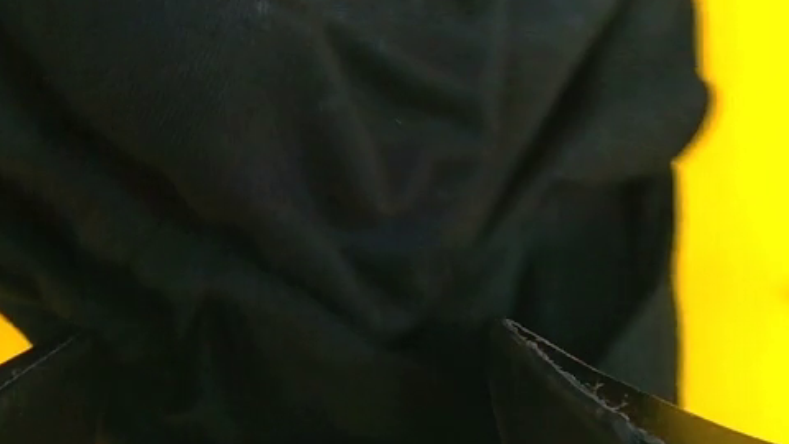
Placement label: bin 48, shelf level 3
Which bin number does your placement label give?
Bin 48
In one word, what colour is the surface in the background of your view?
Yellow
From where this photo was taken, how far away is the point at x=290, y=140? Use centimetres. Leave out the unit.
11.4
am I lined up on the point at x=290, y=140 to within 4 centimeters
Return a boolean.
False
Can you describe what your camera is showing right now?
I see a crumpled piece of dark fabric filling most of the view, with a bright yellow surface around it and the worn edges of my gripper at the bottom.
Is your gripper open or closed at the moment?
It looks open.
